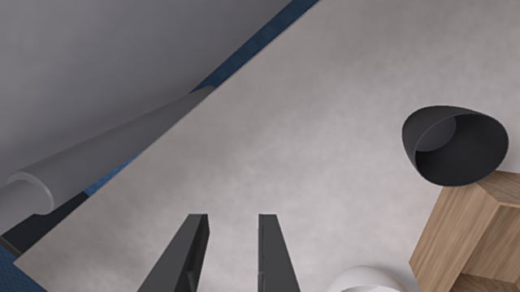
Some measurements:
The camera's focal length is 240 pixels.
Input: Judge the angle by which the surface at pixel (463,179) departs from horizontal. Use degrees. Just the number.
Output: 88
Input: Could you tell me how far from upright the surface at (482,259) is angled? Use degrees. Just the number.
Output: 90
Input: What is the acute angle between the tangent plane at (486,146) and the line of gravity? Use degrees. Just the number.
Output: 6
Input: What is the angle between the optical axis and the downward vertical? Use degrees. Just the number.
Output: 25
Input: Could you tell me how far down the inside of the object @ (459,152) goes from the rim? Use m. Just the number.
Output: 0.06
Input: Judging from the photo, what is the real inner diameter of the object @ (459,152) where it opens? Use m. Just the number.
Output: 0.07
